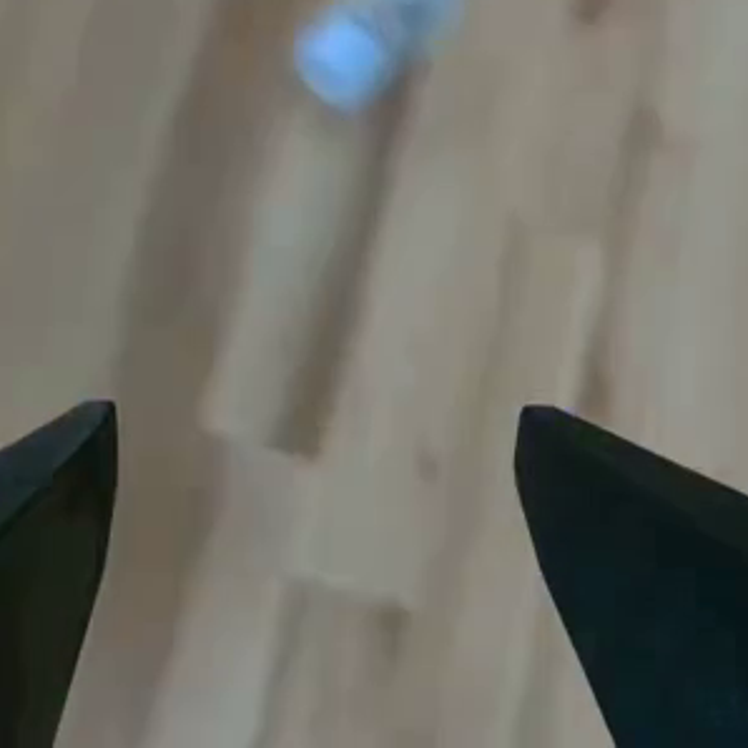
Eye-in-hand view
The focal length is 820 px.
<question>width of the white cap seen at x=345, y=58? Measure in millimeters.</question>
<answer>35 millimetres</answer>
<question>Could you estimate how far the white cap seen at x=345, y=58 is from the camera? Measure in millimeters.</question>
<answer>295 millimetres</answer>
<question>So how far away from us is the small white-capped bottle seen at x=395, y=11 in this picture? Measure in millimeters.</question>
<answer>300 millimetres</answer>
